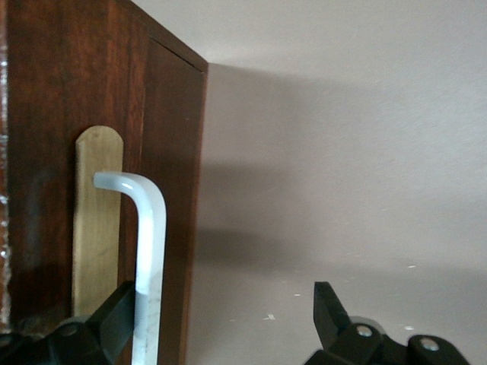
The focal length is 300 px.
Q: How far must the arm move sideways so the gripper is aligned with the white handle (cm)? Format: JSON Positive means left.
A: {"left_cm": 3.8}
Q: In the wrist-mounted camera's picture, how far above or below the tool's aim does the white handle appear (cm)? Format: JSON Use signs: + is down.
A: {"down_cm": -6.4}
